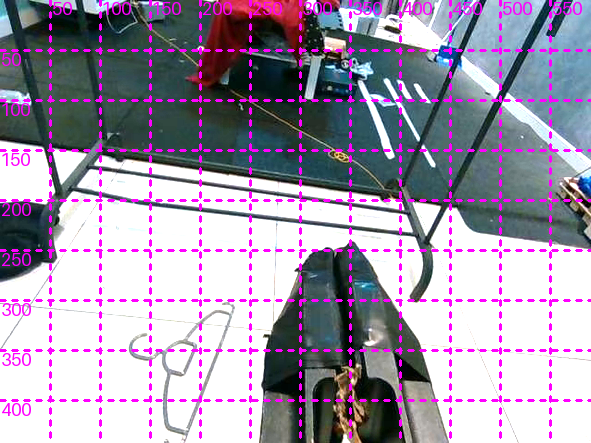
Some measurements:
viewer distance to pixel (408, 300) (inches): 41.2
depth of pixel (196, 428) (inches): 27.5
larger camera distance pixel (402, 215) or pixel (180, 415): pixel (402, 215)
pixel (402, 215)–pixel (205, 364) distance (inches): 33.6
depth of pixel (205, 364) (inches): 31.3
